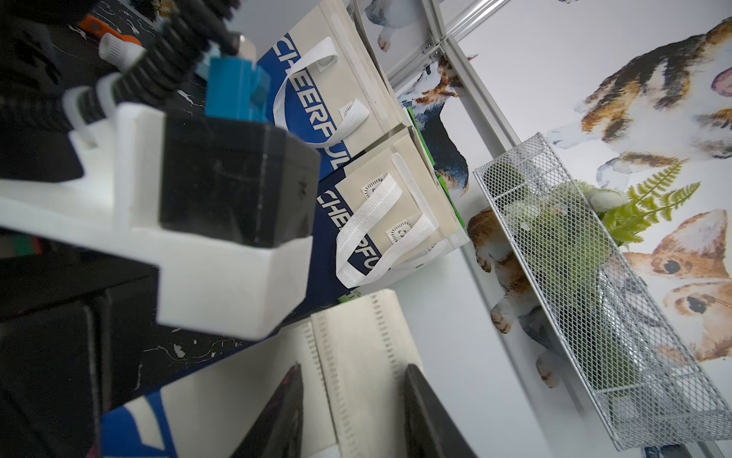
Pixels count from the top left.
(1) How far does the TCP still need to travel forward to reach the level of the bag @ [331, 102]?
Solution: It's 32.9 cm.
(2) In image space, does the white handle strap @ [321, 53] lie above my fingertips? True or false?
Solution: True.
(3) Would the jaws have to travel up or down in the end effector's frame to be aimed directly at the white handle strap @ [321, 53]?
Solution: Move the gripper up.
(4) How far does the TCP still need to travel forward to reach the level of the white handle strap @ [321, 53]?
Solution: It's 33.5 cm.
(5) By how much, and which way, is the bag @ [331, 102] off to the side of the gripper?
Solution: Approximately 3.6 cm left.
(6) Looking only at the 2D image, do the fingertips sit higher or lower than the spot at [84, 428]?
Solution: The fingertips are higher in the 2D image.
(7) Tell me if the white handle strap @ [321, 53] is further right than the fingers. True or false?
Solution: False
